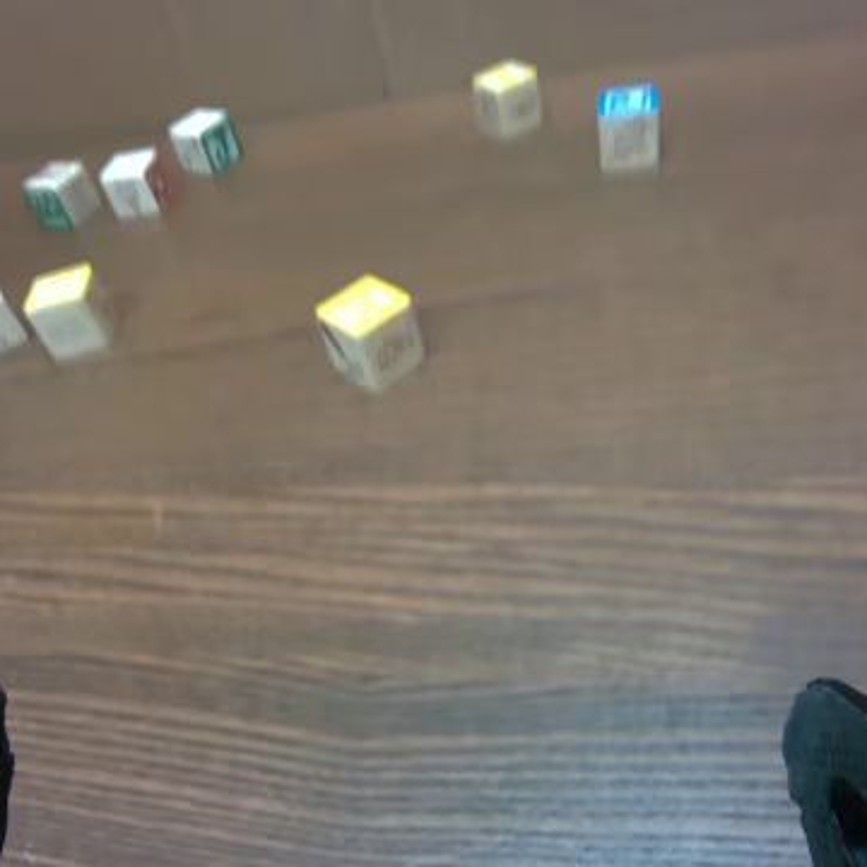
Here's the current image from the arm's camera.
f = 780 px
- The green-faced cube at column 205, row 140 less wide than 2 cm? Yes or no?
= no
- Please check if the whitish acorn cube at column 369, row 333's width goes beyond 7 cm. Yes or no?
= no
- Kindly provide the distance between the blue-faced cube at column 627, row 104 and the whitish acorn cube at column 369, row 333. (in centimetres) Number only.
= 19.9
